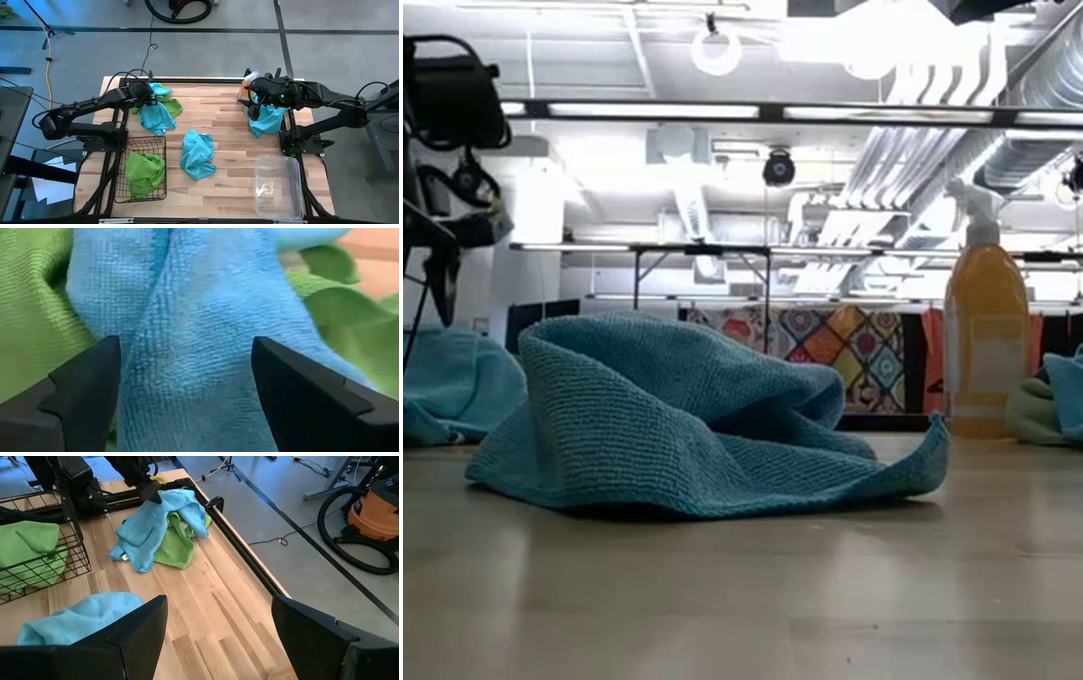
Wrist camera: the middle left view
The camera sees the blue microfiber towel near [187, 264] at a depth of 12 centimeters.
In this camera frame, the fingers aim at the blue microfiber towel near [187, 264] once they move up.
